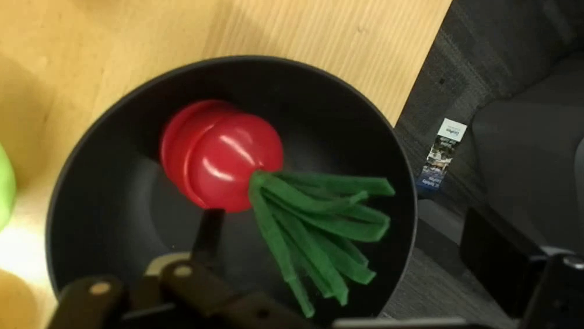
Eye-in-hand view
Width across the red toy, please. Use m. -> Maybe 0.048m.
